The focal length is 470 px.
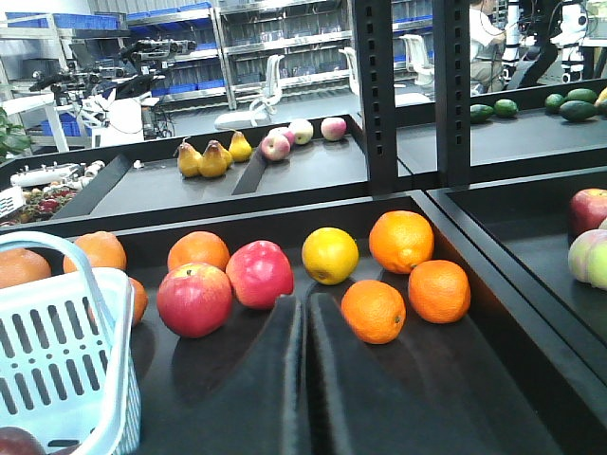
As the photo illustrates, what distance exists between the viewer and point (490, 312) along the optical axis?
497 mm

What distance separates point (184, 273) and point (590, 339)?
17.28 inches

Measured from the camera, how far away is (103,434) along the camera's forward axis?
0.270 metres

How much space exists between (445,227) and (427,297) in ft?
0.478

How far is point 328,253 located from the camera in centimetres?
64.3

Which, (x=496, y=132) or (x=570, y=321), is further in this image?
(x=496, y=132)

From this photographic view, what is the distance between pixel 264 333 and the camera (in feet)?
0.308

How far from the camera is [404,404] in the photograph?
72 millimetres

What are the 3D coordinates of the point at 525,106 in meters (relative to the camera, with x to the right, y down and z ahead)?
(0.711, -0.350, 1.526)

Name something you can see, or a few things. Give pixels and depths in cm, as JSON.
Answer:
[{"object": "lemon-yellow fruit", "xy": [331, 254], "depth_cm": 64.3}]

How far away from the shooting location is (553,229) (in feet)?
2.442

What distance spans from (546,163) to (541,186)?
4.84 inches

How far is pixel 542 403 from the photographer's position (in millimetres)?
409

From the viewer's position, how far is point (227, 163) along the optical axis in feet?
4.232

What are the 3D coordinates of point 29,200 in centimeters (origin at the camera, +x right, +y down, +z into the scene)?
(-68.7, -3.7, 118.2)

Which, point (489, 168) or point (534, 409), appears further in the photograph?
point (489, 168)

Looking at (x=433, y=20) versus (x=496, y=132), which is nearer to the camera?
(x=433, y=20)

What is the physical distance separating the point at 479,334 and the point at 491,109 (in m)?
1.064
